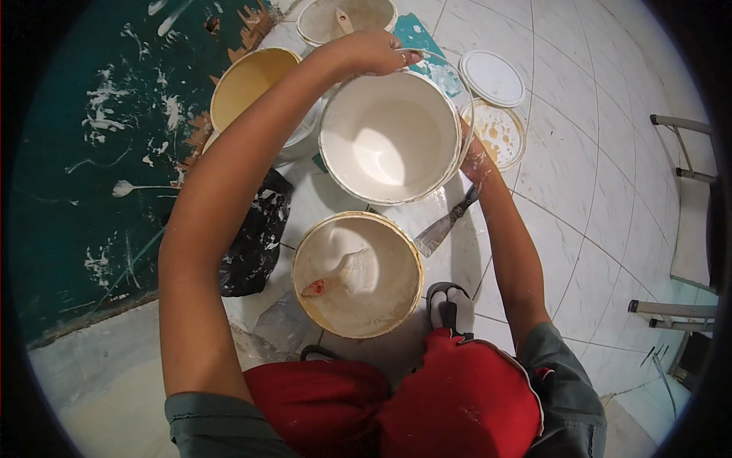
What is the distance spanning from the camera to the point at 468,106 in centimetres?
43.8

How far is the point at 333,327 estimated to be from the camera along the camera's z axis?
12.78 inches

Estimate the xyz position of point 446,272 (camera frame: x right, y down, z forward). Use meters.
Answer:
(0.174, 0.083, 0.490)

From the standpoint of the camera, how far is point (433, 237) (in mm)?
482

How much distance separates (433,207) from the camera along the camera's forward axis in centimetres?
47.7

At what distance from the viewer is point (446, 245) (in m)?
0.481

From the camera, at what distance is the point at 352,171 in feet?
1.407

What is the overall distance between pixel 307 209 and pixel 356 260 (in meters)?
0.158

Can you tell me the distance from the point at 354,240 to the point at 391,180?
144 mm

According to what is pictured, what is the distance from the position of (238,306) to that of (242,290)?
4.22 inches

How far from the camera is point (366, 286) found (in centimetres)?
47.0

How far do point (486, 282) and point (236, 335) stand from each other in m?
0.669

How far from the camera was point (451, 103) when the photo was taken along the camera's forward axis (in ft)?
0.796

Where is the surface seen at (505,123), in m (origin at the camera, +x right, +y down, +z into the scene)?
(0.324, -0.261, 0.437)

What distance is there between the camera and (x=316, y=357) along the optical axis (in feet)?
1.670

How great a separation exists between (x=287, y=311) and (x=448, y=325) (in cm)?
33.9

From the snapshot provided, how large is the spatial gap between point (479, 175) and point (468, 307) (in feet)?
0.919

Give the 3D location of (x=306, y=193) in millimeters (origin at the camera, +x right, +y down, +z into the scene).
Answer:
(-132, -89, 493)
